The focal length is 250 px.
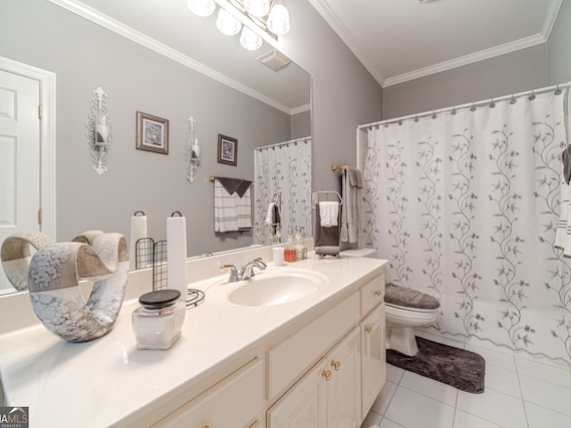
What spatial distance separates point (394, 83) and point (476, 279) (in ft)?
6.91

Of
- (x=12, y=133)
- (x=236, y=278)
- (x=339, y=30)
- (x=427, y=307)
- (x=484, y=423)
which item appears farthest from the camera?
(x=339, y=30)

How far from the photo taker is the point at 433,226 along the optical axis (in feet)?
6.39

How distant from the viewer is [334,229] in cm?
155

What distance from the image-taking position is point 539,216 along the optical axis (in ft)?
5.27

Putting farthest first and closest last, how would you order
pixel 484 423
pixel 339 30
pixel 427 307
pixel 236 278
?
pixel 339 30 > pixel 427 307 > pixel 484 423 > pixel 236 278

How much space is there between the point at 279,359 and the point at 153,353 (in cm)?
31

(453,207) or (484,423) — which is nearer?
(484,423)

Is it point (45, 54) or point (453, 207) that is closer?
point (45, 54)

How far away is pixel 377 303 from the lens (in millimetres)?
1263

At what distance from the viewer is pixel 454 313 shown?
1.89 m

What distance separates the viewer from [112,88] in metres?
0.79

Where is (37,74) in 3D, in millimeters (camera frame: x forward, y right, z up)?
(662, -662, 373)

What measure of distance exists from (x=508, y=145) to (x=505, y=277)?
0.91m

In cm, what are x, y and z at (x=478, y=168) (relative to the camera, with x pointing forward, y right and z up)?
(179, 140, 33)

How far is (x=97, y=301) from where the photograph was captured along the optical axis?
2.04 ft

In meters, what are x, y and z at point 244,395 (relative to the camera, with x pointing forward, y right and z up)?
(0.55, -0.09, -0.41)

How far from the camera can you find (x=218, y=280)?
1.03 m

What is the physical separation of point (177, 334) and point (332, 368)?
59 centimetres

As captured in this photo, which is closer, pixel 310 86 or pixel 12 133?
pixel 12 133

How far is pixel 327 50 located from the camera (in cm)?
182

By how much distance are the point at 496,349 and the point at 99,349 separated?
7.74 ft

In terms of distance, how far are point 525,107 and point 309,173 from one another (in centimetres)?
150
